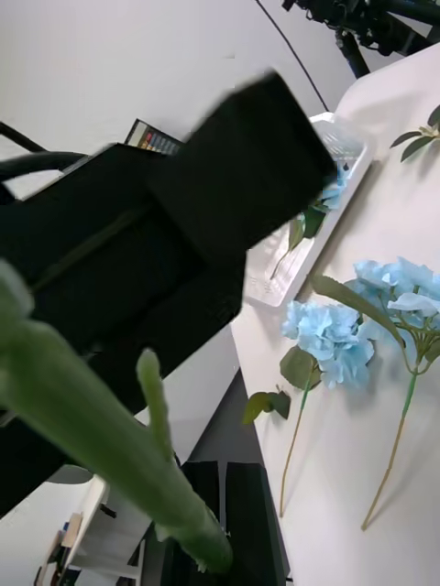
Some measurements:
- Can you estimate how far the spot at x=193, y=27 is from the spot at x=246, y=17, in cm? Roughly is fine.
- about 30 cm
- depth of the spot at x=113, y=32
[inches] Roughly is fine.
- about 78 in
